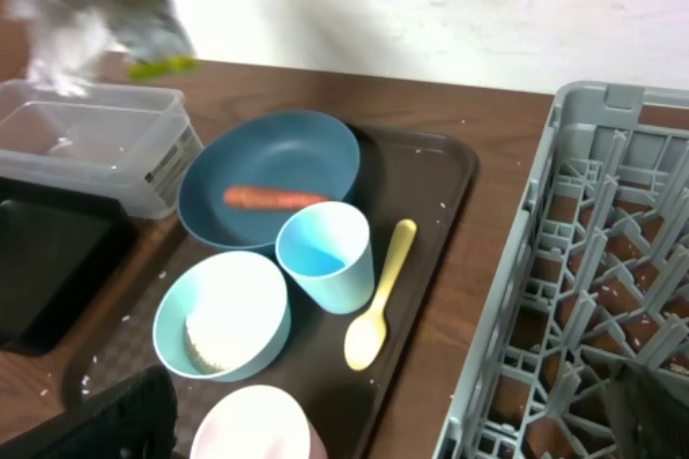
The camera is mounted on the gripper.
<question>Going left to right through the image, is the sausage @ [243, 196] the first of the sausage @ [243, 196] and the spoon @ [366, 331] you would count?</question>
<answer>yes</answer>
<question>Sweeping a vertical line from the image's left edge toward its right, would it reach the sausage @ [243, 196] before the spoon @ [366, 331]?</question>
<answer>yes</answer>
